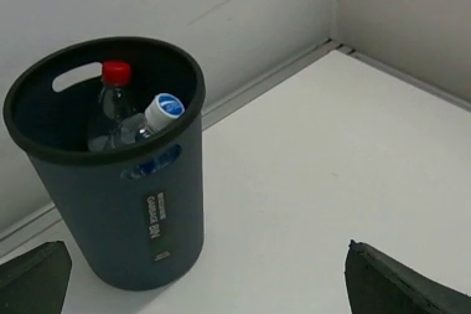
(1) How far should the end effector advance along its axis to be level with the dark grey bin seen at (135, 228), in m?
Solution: 0.209
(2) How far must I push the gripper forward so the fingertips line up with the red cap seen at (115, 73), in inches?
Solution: 14.3
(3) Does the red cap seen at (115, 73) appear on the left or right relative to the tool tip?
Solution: left
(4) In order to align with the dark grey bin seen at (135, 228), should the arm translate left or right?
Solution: left
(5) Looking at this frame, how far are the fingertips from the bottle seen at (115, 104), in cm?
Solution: 43.3
